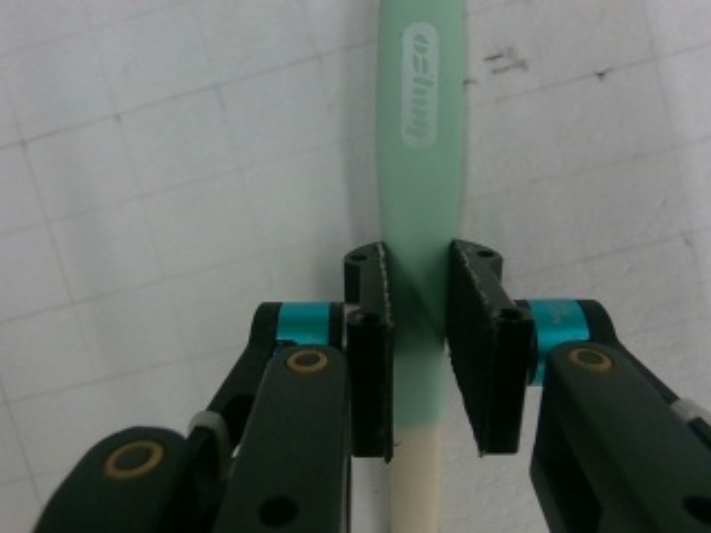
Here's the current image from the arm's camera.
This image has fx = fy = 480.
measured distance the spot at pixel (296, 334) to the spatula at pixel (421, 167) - 4.2 cm
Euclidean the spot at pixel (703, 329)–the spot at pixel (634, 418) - 7.2 cm
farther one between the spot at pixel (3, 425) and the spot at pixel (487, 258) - the spot at pixel (3, 425)
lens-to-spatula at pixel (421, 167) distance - 9.5 cm
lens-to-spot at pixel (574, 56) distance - 10.4 cm
